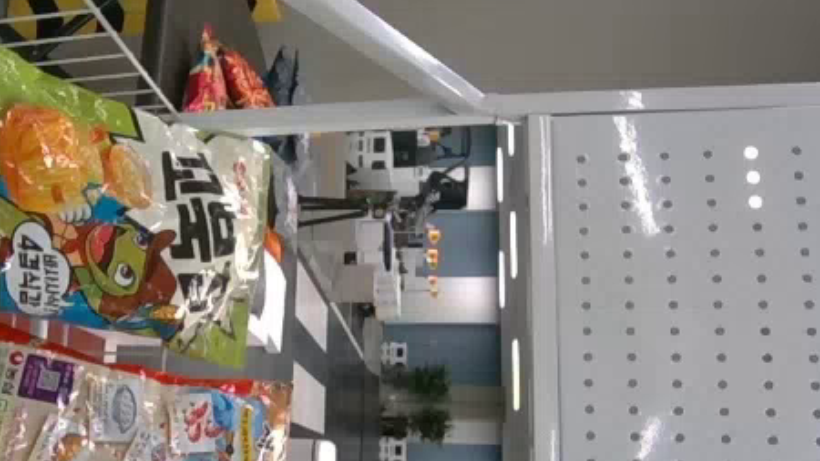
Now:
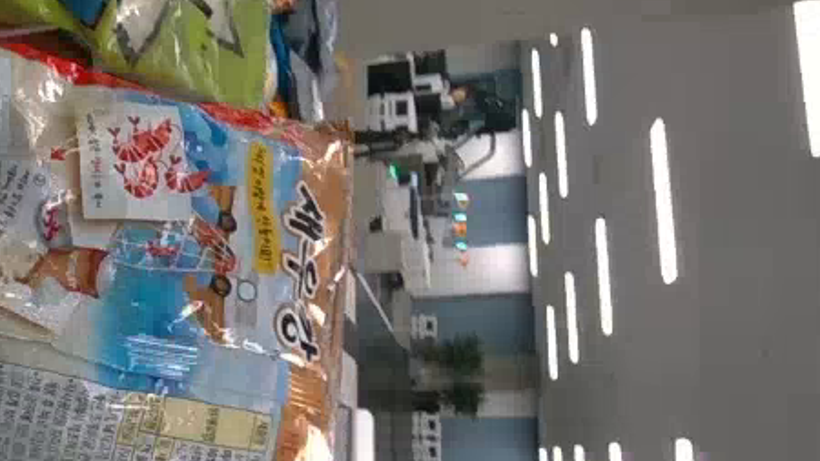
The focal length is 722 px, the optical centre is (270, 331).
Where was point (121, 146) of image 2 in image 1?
[187, 418]
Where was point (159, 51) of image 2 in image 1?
[196, 345]
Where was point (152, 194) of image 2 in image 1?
[198, 440]
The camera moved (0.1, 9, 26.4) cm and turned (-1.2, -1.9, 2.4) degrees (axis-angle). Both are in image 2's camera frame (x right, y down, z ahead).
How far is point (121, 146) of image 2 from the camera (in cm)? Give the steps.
Same point in image 1: (187, 418)
Lens distortion: small
Without the rotation = (187, 418) rotated by (1.2, 1.9, -2.4) degrees = (215, 405)
Disparity in y = 405 - 146 = 259 px
Pixels from centre = 405 - 331 = 74 px
Depth = (focal length × move down - pixels from centre × move ahead) / disparity = (722 × 9 - 74 × 26.4) / 259 = (6498 - 1953.6) / 259 = 4544.4 / 259 = 17.5 cm
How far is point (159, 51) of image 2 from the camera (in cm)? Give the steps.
Same point in image 1: (196, 345)
Lens distortion: small
Without the rotation = (196, 345) rotated by (1.2, 1.9, -2.4) degrees = (220, 332)
Disparity in y = 332 - 51 = 281 px
Pixels from centre = 332 - 331 = 1 px
Depth = (focal length × move down - pixels from centre × move ahead) / disparity = (722 × 9 - 1 × 26.4) / 281 = (6498 - 26.4) / 281 = 6471.6 / 281 = 23.0 cm
